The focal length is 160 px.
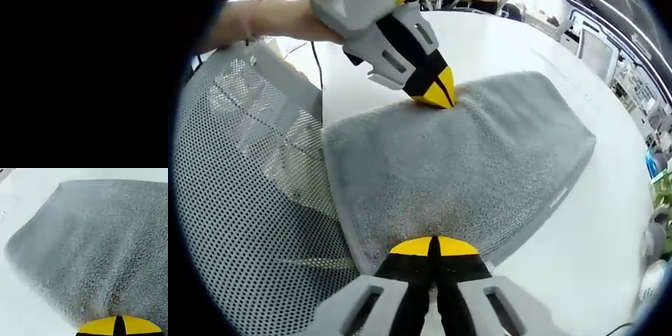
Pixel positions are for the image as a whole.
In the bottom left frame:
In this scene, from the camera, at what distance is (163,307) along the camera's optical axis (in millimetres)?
99

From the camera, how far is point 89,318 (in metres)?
0.123

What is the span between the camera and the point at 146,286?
113 mm

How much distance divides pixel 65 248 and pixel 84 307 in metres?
0.073

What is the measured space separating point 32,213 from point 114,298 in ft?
0.853

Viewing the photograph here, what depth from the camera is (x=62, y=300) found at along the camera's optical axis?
144mm

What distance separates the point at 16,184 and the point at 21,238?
0.451 metres

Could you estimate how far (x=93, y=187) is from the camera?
0.712 ft

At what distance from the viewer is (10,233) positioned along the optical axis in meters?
0.328

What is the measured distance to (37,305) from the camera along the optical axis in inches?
7.13

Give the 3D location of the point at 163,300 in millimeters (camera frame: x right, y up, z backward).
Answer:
(56, -36, -101)

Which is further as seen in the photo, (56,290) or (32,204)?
(32,204)

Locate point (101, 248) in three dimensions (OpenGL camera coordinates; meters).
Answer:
(0.017, 0.003, -0.153)

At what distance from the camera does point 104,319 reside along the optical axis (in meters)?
0.100

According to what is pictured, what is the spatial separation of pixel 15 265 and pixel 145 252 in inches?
6.94

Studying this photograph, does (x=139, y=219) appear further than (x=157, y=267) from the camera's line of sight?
Yes

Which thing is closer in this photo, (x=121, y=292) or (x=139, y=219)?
(x=121, y=292)
